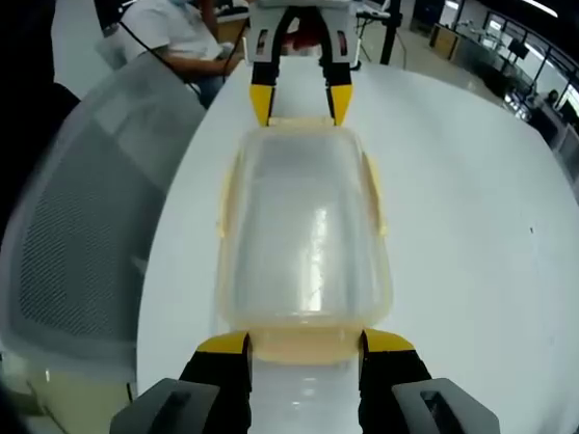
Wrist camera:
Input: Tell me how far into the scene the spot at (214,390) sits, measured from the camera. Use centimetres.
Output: 5.3
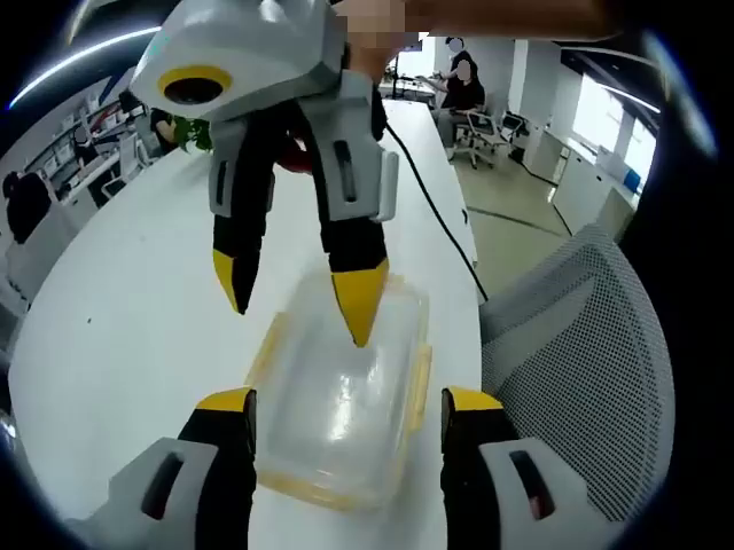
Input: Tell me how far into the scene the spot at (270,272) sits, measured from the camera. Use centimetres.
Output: 29.8
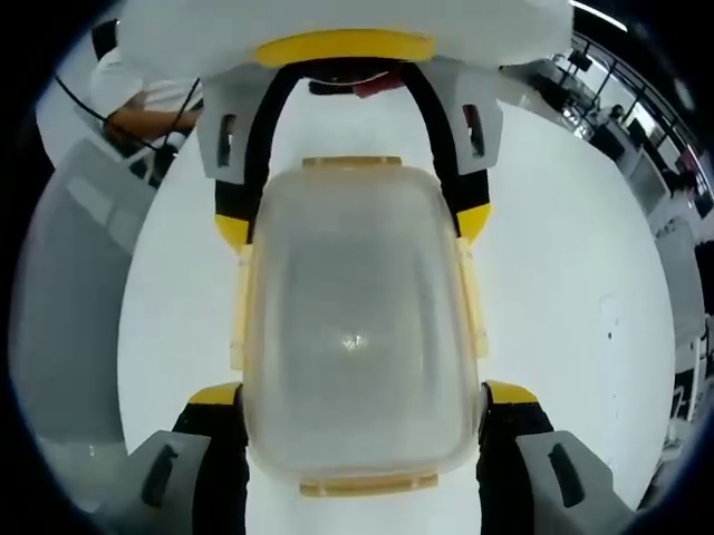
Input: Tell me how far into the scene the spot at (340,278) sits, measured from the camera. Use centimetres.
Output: 16.0
